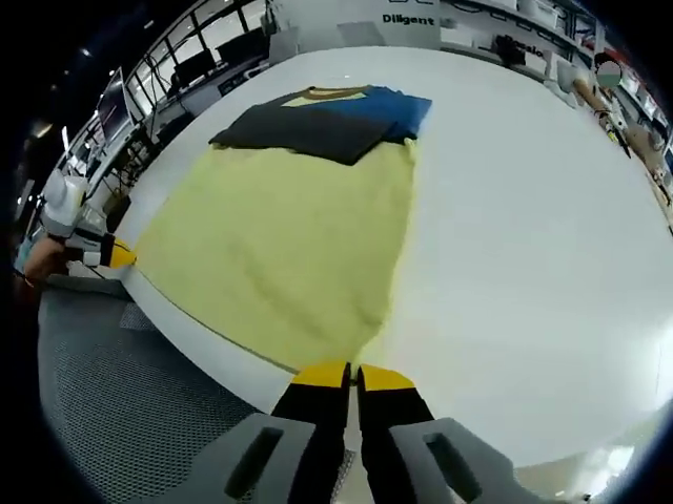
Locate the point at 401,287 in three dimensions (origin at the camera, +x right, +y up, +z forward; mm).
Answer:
(36, -17, 147)

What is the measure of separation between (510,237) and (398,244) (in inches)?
3.97

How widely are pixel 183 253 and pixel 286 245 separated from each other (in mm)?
131

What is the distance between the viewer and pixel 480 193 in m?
0.174

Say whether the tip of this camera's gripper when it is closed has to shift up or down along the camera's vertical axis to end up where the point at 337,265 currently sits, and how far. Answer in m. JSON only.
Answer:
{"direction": "up", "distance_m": 0.053}

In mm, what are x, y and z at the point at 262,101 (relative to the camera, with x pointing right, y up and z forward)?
(-197, 369, 378)

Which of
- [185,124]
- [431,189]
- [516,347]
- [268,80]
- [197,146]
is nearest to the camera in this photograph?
[516,347]

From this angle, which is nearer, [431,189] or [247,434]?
[247,434]

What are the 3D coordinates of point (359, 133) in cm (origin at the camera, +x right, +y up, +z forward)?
(1.2, 15.4, 23.4)

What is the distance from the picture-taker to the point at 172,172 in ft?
1.010

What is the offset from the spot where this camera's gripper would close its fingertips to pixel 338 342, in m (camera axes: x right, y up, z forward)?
(-0.018, 0.004, 0.007)

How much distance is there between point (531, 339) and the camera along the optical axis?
0.112 meters

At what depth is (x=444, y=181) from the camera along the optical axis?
18.6 centimetres

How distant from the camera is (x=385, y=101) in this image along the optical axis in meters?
0.273

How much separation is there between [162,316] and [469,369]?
0.902 feet

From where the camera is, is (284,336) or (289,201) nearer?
(284,336)

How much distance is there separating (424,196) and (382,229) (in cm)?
5.2

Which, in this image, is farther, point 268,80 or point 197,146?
point 268,80

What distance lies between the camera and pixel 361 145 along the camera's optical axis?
0.728 feet

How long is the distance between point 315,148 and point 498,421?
309 millimetres

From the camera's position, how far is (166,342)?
5.91 inches

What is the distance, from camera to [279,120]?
0.944 ft

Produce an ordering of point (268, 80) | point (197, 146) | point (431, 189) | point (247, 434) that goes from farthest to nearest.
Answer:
point (268, 80), point (197, 146), point (431, 189), point (247, 434)

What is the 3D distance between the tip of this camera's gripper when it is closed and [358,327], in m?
0.018

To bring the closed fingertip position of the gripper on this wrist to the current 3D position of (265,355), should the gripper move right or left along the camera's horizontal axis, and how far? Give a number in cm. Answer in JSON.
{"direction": "left", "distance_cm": 6.9}

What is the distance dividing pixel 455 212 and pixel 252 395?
212 millimetres

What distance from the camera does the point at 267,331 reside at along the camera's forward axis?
0.145 m
